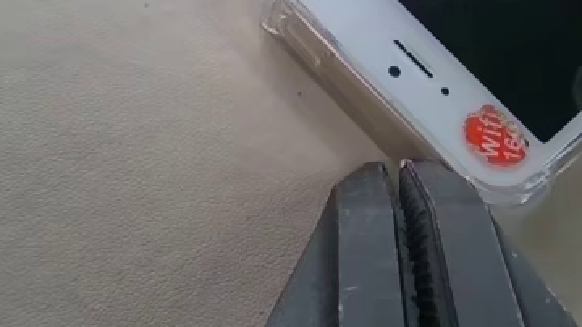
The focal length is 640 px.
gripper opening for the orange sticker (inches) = 0.4
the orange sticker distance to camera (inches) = 4.2
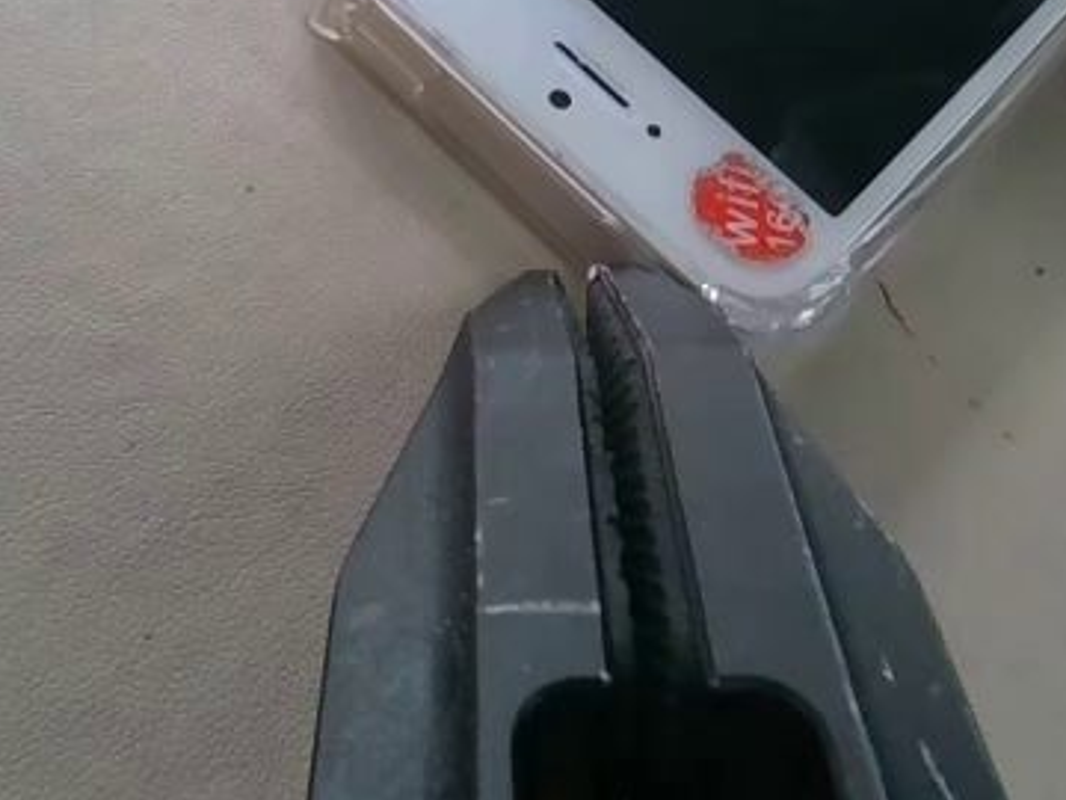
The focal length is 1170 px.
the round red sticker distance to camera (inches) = 4.3
